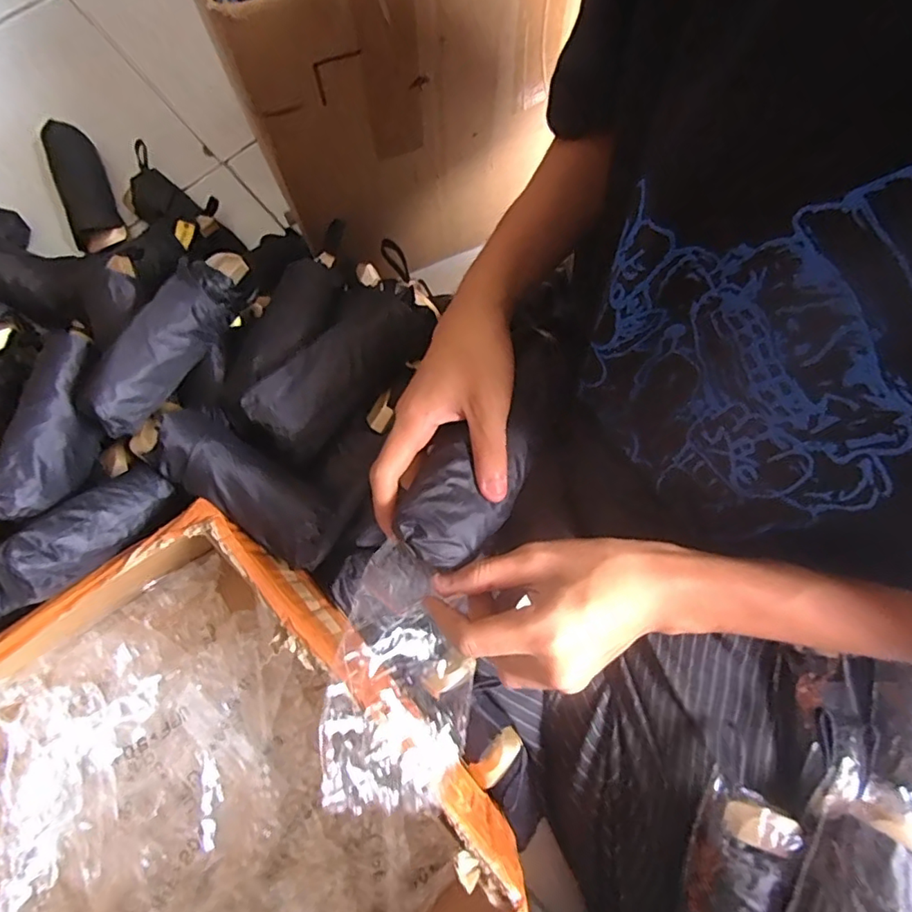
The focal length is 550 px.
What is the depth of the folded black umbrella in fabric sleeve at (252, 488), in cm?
44.3
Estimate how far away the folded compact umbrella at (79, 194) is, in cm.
67.1
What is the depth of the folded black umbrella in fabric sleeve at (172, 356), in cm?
44.2
